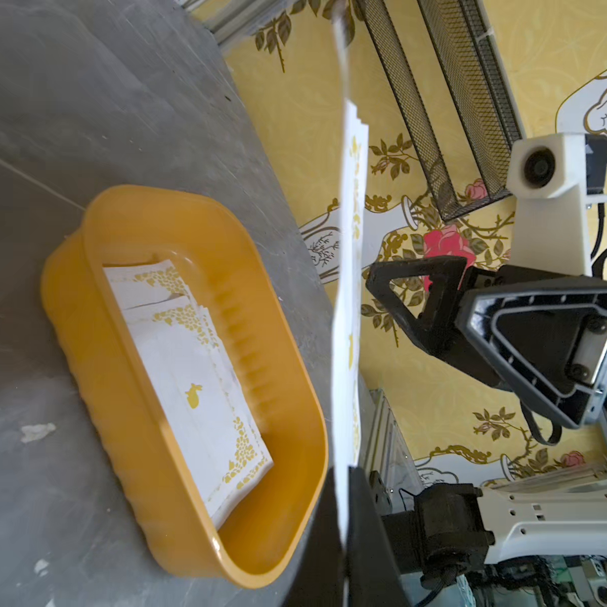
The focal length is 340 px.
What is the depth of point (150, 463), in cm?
17.9
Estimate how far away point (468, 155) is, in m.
0.604
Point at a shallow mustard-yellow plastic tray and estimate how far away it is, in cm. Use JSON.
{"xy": [142, 224], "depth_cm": 24.0}
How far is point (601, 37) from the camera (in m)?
0.531
